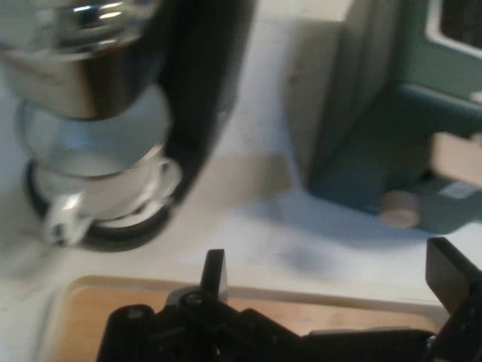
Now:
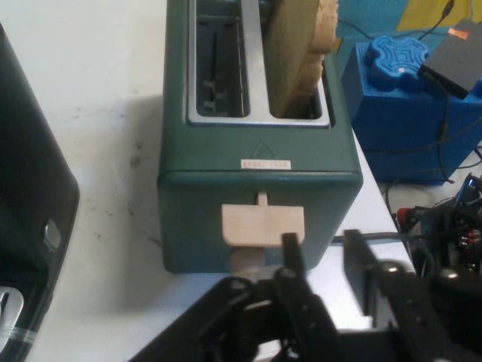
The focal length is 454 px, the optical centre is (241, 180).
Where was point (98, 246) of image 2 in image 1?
[245, 148]
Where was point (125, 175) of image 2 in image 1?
[280, 89]
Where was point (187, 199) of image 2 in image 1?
[399, 117]
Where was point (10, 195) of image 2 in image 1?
[223, 63]
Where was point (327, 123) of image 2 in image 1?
out of view
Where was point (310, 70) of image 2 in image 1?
out of view
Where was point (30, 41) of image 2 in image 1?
out of view
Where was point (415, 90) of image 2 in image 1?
out of view
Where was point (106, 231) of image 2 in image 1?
[255, 137]
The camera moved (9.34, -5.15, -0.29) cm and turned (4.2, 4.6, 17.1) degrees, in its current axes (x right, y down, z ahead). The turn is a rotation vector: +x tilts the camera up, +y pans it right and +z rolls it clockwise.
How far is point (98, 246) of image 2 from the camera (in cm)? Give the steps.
In image 1: (245, 148)
Lens distortion: small
Corrected for the turn = (245, 148) rotated by (-4.2, -4.6, -17.1) degrees = (204, 186)
Parallax in x = 204 - 98 = 106 px
Pixels from centre = 204 - 241 = -37 px
Depth = (focal length * move right - pixels from centre * move ahead) / parallax = (454 * 9.34 - (-37) * (-0.29)) / 106 = (4240.36 - 10.73) / 106 = 4229.63 / 106 = 39.9 cm
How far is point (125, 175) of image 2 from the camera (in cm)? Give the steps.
In image 1: (280, 89)
Lens distortion: small
Corrected for the turn = (280, 89) rotated by (-4.2, -4.6, -17.1) degrees = (221, 121)
Parallax in x = 221 - 125 = 96 px
Pixels from centre = 221 - 241 = -20 px
Depth = (focal length * move right - pixels from centre * move ahead) / parallax = (454 * 9.34 - (-20) * (-0.29)) / 96 = (4240.36 - 5.8) / 96 = 4234.56 / 96 = 44.1 cm
